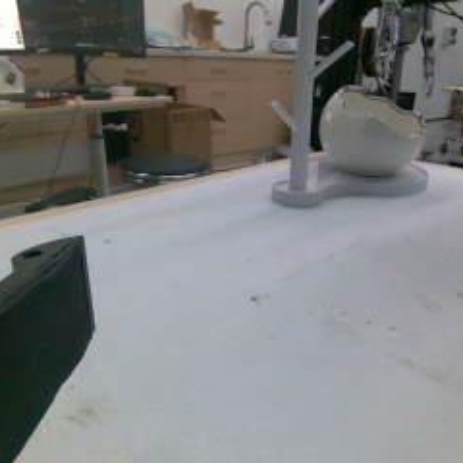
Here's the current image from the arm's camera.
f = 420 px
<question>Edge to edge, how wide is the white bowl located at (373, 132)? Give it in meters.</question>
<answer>Maybe 0.125m.</answer>
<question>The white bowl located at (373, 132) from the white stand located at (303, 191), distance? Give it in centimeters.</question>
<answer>11.5cm</answer>
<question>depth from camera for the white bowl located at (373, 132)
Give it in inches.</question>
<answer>19.6in.</answer>
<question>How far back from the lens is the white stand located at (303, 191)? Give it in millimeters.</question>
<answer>I'd estimate 478mm.</answer>
